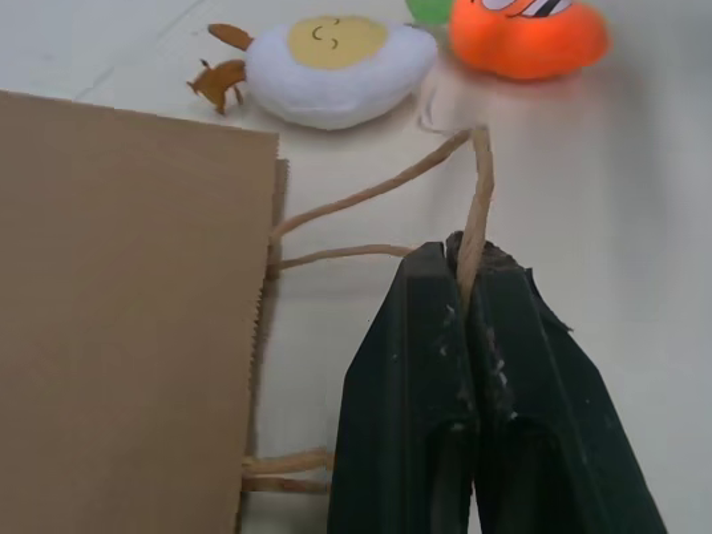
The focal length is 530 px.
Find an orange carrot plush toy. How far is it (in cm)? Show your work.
Position in the image: (526, 21)
Edges: (450, 12), (607, 50)
Span in pixels = sqrt((607 - 450)^2 + (50 - 12)^2) = 162 px
Actual span ≈ 8.8 cm
Depth = focal length * actual span / span in pixels = 530 * 8.8 / 162 = 28.8 cm
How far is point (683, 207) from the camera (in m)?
0.233
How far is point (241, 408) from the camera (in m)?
0.157
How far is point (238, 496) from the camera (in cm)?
14.3
